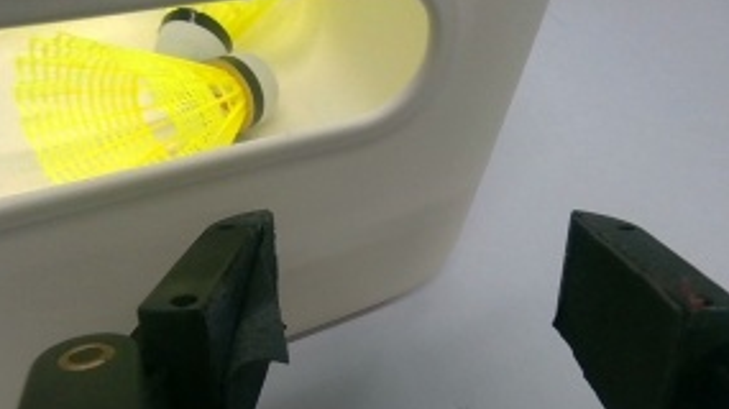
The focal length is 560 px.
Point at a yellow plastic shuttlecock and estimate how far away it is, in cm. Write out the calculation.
Position in the image: (124, 108)
Edges: (22, 116), (266, 67)
Size in pixels = √((266 - 22)² + (116 - 67)²) = 249 px
Physical size ≈ 7.9 cm
Distance from the camera = focal length × physical size / size in pixels = 560 × 7.9 / 249 = 17.8 cm
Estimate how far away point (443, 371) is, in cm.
17.1
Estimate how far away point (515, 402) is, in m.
0.168
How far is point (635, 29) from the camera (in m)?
0.305
